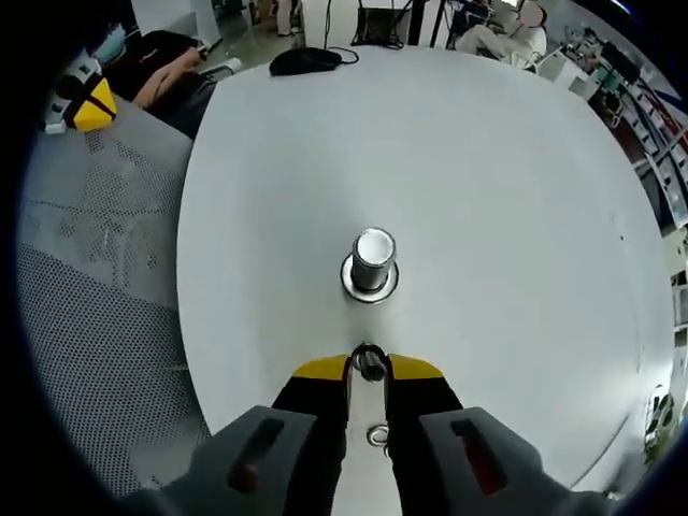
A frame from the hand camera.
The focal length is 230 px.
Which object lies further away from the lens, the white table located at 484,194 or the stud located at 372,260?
Of the pair the white table located at 484,194 and the stud located at 372,260, the one farther out is the white table.
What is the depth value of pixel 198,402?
The distance from the camera to pixel 198,402 is 0.133 meters.
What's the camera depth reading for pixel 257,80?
The scene depth at pixel 257,80 is 0.257 meters.
